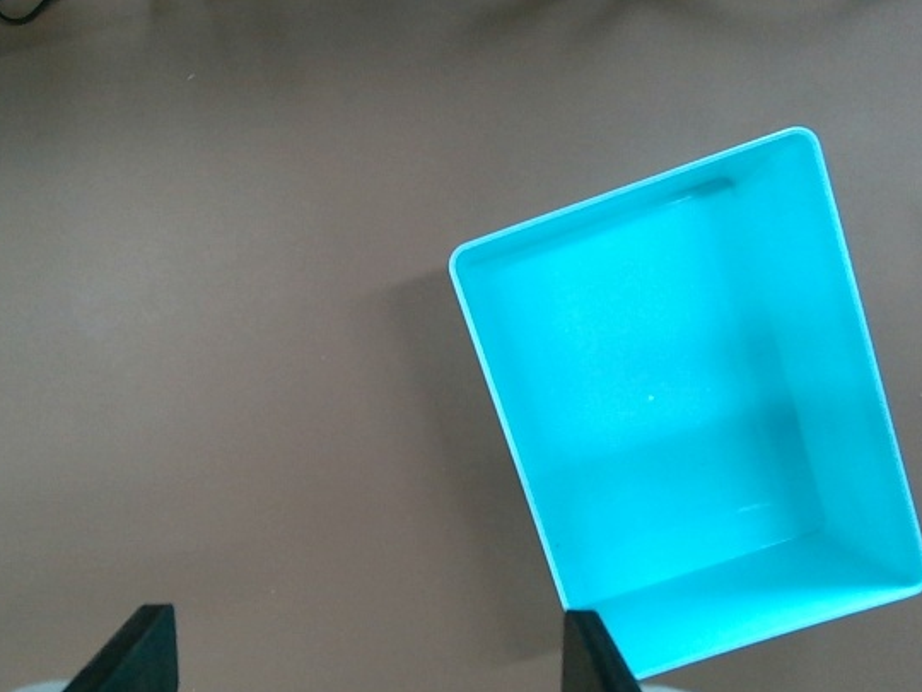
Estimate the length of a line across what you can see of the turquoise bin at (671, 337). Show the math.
Real size ≈ 25.6 cm
Opposite edges: (517, 467), (872, 355)
Size in pixels = √((872 − 517)² + (467 − 355)²) = 372 px
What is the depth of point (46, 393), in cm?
54.2
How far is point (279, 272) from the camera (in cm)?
52.4
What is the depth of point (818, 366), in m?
0.470
